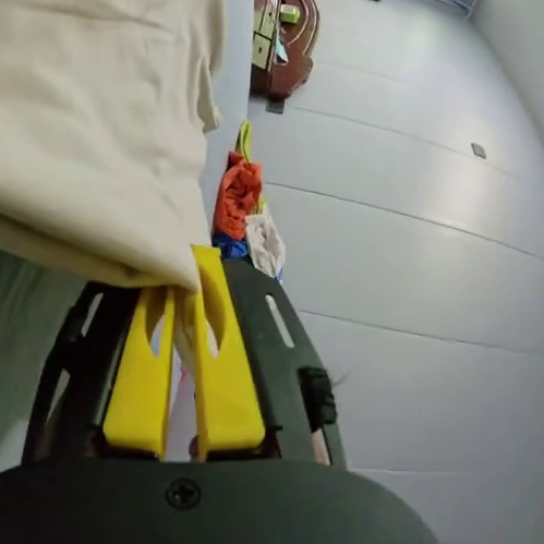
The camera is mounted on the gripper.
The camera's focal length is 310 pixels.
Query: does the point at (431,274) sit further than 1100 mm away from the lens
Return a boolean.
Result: true
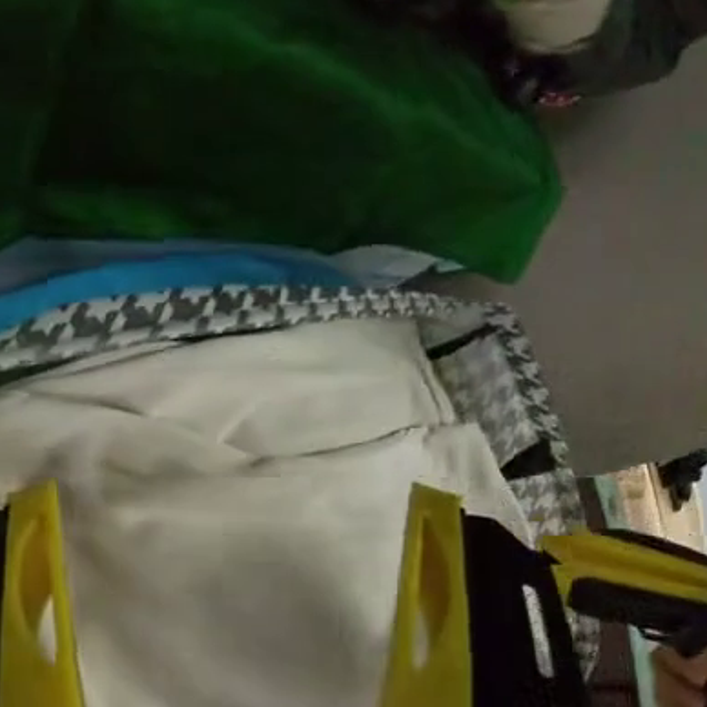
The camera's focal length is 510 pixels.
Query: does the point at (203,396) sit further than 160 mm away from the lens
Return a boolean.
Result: true
